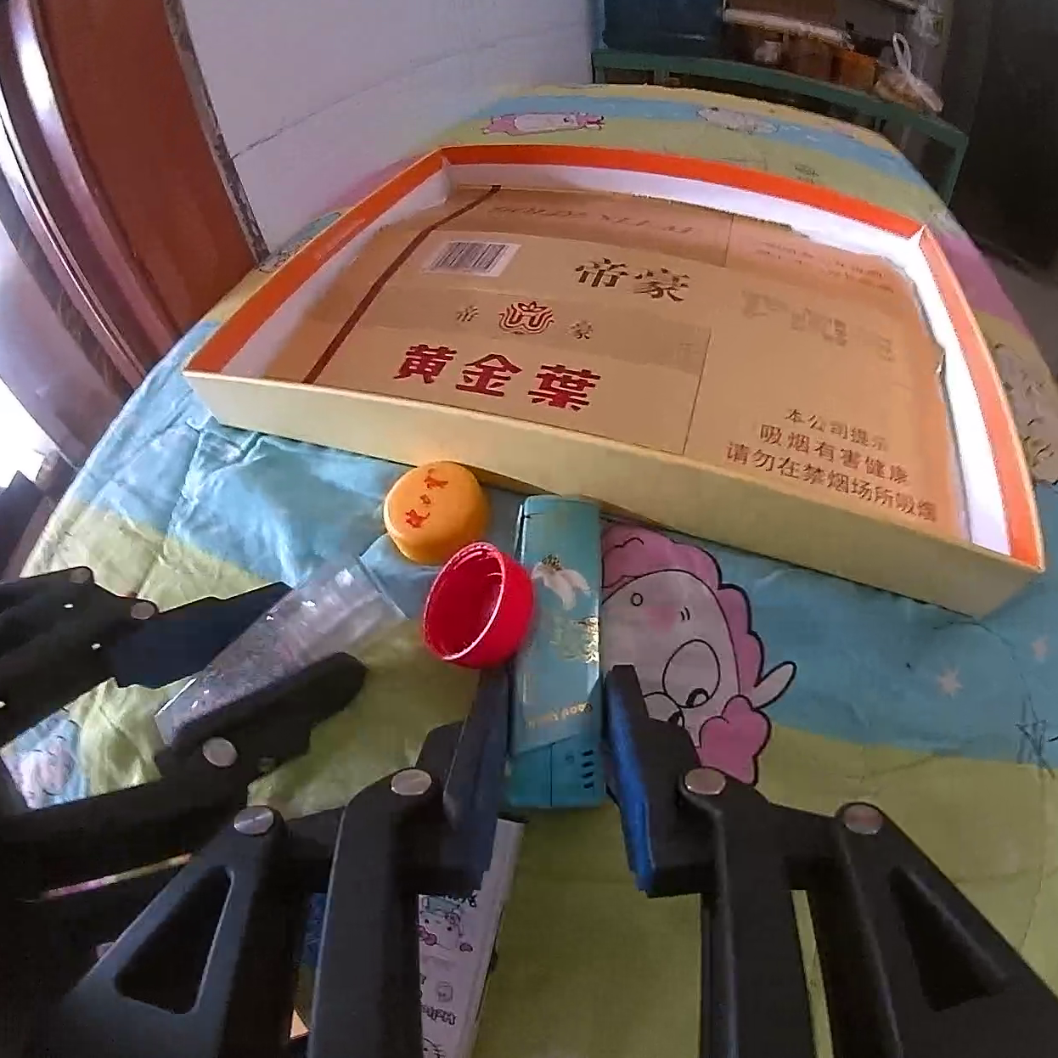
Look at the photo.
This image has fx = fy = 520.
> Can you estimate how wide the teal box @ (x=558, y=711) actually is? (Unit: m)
0.019 m
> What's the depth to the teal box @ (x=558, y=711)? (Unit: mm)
114 mm
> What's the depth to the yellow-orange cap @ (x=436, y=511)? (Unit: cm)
14.0 cm
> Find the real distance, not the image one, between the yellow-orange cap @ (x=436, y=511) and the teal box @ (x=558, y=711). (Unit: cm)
6.3 cm
